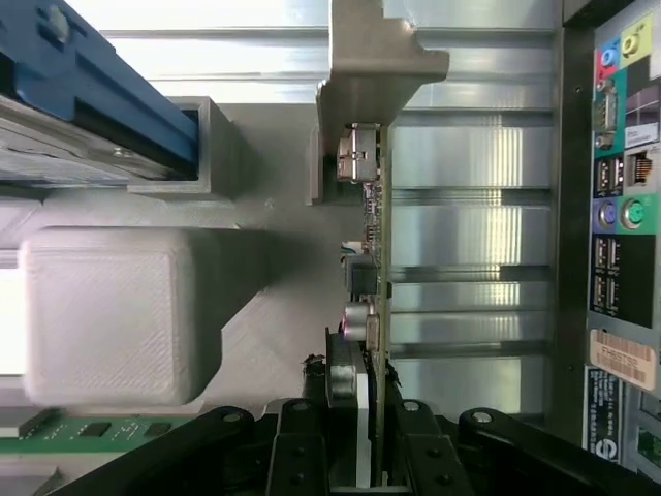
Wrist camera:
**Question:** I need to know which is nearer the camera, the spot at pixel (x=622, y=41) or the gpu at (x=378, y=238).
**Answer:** the gpu at (x=378, y=238)

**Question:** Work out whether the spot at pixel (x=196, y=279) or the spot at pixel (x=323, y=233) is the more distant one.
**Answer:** the spot at pixel (x=323, y=233)

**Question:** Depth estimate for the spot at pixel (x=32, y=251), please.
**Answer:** 0.061 metres

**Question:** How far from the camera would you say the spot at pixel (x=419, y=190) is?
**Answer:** 0.207 metres

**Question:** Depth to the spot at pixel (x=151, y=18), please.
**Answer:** 0.200 metres

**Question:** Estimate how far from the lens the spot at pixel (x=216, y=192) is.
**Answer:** 0.167 metres

